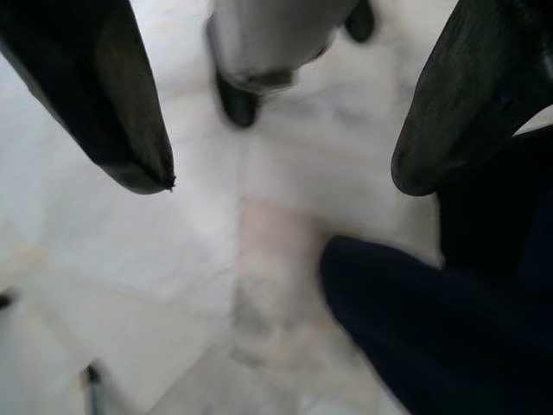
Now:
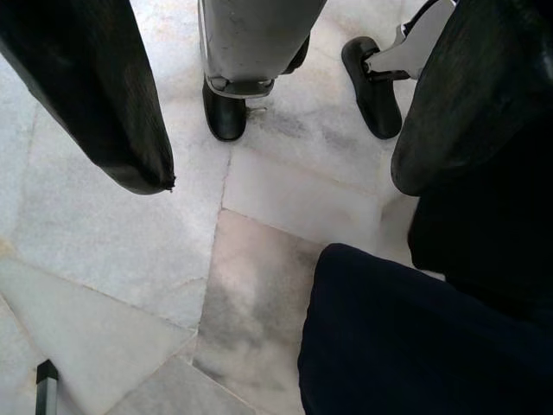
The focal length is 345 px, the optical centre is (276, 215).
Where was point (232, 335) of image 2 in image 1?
[265, 322]
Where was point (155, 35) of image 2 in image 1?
[158, 30]
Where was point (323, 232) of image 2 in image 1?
[346, 211]
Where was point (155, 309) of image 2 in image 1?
[187, 303]
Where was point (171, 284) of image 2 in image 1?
[200, 277]
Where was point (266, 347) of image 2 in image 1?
[299, 331]
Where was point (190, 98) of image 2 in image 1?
[200, 91]
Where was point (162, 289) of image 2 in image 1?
[192, 283]
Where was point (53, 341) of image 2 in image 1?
[94, 342]
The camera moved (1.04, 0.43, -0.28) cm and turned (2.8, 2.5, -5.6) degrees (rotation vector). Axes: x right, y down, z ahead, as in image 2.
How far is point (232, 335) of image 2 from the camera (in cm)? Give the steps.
In image 1: (265, 322)
Lens distortion: small
Without the rotation = (265, 322) rotated by (-2.8, -2.5, 5.6) degrees = (238, 339)
Parallax in x = 238 - 232 = 6 px, too small to triangulate
Depth by eye ≈ 60.1 cm
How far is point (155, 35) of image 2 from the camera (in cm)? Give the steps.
In image 1: (158, 30)
Lens distortion: small
Without the rotation = (158, 30) rotated by (-2.8, -2.5, 5.6) degrees = (162, 38)
Parallax in x = 162 - 155 = 7 px, too small to triangulate
Depth by eye ≈ 55.0 cm
